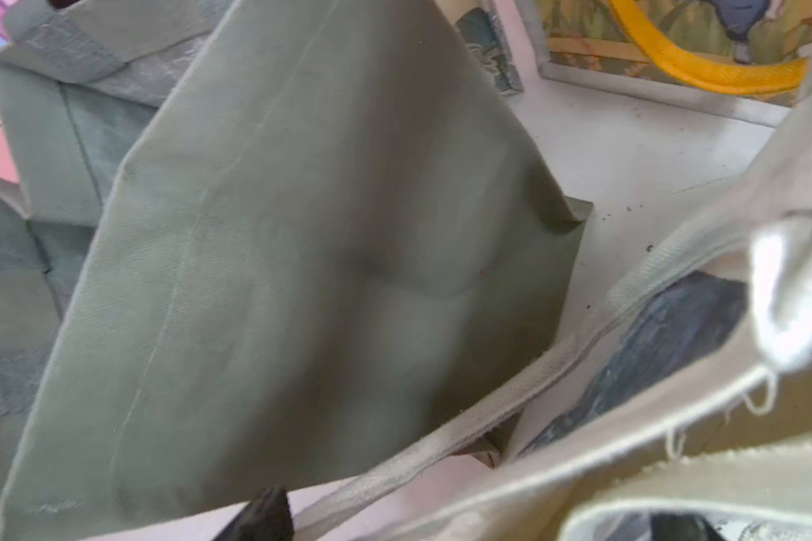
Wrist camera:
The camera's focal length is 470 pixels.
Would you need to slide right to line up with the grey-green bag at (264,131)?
no
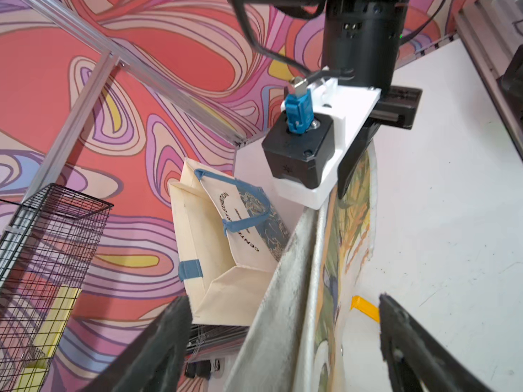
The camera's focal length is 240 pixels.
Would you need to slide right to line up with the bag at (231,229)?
no
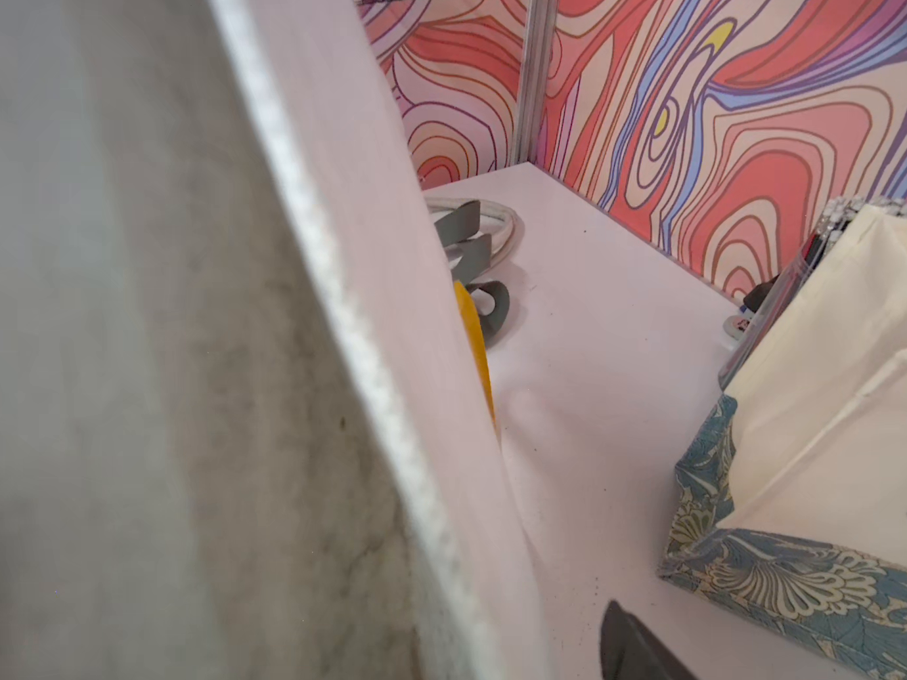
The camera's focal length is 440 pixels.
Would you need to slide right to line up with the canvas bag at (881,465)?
yes
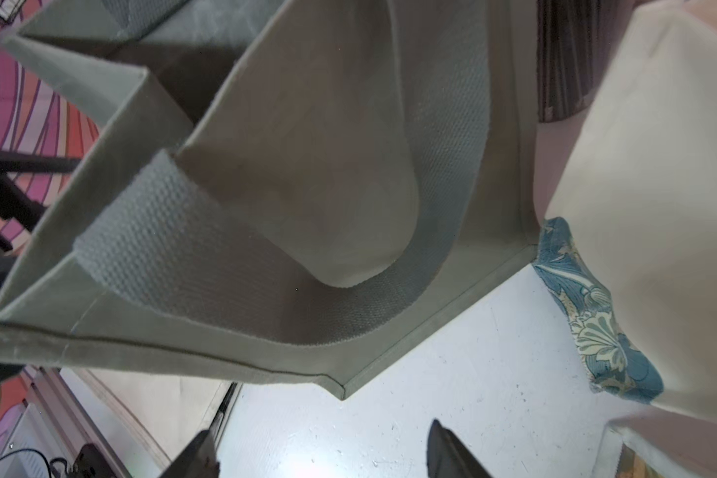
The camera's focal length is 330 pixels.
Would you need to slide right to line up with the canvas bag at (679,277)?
yes
